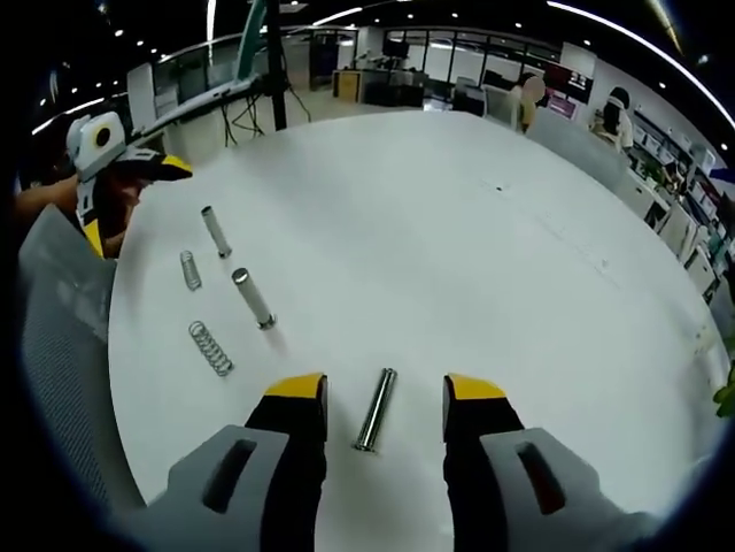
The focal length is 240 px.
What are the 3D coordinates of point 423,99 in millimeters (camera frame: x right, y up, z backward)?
(882, 3300, -3740)

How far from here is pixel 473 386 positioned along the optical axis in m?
0.09

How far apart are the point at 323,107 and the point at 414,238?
4.43 metres

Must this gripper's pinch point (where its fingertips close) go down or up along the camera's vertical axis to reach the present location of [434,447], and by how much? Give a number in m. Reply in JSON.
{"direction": "down", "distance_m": 0.048}

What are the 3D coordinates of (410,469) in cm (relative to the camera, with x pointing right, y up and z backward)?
(2.0, -11.9, -11.1)

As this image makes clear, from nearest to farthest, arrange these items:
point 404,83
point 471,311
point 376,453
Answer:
point 376,453 < point 471,311 < point 404,83

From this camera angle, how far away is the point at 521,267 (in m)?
0.23

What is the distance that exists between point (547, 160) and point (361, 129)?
0.55 m

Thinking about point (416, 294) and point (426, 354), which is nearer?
point (426, 354)

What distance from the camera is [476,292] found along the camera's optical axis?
0.21m

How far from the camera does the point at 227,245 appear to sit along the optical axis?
0.734 feet

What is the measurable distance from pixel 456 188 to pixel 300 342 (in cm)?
30.2

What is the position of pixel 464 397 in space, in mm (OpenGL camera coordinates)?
(34, -48, -81)

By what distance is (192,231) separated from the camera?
249mm

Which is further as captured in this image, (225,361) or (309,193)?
(309,193)

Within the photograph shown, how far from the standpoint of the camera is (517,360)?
6.36 inches

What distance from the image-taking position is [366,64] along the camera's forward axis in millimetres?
3695

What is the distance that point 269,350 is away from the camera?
0.527ft

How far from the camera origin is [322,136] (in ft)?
1.56

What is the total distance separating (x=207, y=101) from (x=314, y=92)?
5.38m

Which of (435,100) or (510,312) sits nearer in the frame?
(510,312)

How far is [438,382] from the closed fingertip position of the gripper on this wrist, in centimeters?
4.8

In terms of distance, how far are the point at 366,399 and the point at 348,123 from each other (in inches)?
24.74

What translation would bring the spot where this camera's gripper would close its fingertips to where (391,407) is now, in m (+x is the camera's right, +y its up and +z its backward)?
(0.005, -0.025, -0.014)

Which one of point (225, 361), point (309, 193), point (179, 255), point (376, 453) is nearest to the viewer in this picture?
point (376, 453)

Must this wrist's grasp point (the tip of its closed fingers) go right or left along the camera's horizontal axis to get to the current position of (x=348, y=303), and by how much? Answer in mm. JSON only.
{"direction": "left", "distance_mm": 27}

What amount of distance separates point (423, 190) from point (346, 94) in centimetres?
508.9
